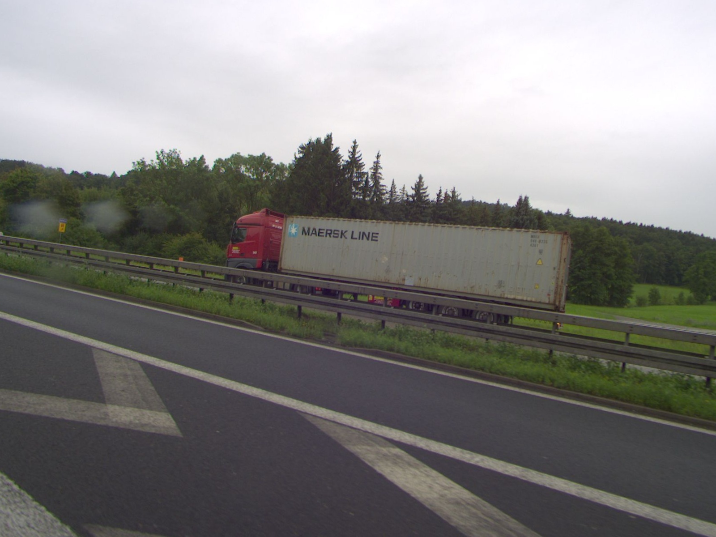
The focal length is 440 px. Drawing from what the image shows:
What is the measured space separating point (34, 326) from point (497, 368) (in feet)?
27.2

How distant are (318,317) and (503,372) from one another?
19.4 feet

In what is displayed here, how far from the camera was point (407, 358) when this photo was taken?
30.2 ft

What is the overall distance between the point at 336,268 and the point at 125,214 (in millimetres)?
63772

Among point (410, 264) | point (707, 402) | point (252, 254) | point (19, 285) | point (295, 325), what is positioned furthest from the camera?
point (252, 254)

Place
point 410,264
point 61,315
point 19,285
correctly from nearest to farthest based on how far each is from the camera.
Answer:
1. point 61,315
2. point 19,285
3. point 410,264

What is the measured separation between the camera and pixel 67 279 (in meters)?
16.0

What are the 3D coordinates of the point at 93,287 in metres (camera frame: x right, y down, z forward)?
(-8.90, 0.63, 15.12)

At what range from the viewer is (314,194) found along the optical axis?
60.9 m

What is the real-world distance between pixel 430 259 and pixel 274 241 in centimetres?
774

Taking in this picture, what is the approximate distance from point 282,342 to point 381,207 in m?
50.9

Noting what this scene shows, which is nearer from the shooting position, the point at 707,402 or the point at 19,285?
the point at 707,402

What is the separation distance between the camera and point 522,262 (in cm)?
1544

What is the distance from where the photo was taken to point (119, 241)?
2668 inches

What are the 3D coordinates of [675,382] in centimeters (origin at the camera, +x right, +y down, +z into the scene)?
(550, 190, 745)

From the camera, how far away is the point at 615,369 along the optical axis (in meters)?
8.28

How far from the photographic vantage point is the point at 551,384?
7914 mm

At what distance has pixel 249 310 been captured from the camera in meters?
12.1

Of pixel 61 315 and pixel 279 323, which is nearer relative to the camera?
pixel 61 315

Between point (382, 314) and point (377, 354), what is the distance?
5.05ft

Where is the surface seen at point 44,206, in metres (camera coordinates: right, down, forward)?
(-37.25, -7.12, 53.80)

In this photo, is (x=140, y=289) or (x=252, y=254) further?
(x=252, y=254)

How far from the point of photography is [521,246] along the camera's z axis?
50.8 ft
